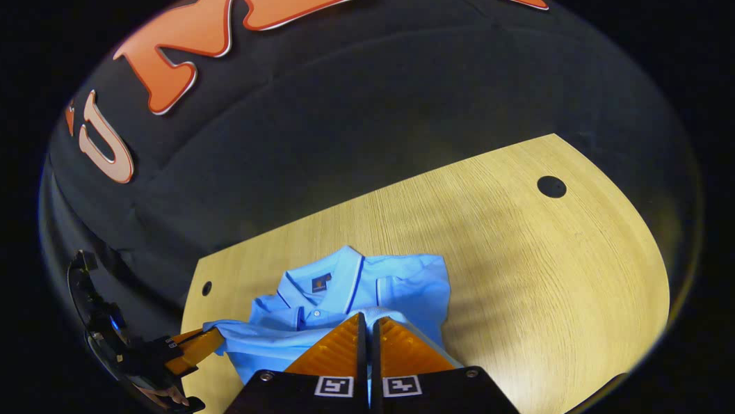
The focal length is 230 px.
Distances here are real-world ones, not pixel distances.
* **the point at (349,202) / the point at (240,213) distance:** 24.4 cm
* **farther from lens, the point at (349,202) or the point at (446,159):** the point at (349,202)
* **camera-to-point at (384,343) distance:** 9.4 cm
